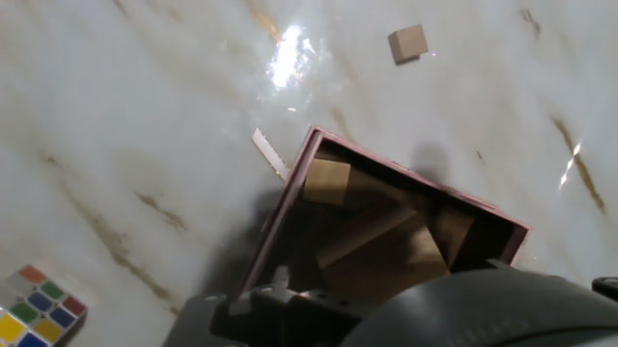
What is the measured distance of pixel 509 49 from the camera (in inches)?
13.13

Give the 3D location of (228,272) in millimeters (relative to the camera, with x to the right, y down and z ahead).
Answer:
(-67, 75, 337)

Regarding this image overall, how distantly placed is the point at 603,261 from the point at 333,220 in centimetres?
23.0

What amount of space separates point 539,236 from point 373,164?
0.506 ft

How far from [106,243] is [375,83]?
234 millimetres

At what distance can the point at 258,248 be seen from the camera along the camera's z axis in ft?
1.06

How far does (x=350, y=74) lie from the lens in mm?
327

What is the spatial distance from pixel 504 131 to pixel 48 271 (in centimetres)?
36.1

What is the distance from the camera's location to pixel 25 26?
0.30m

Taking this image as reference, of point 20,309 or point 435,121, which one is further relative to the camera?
point 435,121

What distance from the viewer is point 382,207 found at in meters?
0.27

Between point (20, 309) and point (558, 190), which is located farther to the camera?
point (558, 190)

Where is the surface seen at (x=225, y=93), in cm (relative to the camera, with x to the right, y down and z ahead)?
(-6.6, -6.1, 32.2)

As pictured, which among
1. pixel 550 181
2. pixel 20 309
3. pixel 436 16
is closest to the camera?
pixel 20 309

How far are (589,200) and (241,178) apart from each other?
0.28 meters

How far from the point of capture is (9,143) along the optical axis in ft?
1.03

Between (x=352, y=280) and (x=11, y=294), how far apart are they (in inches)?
8.95

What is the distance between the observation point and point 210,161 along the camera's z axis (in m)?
0.33

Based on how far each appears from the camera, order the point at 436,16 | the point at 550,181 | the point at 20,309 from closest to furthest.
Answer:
the point at 20,309 → the point at 436,16 → the point at 550,181

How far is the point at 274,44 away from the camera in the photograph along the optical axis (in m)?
0.32

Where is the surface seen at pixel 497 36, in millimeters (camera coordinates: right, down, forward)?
(138, -105, 332)

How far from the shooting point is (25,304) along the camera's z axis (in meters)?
0.29

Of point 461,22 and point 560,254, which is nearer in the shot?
point 461,22
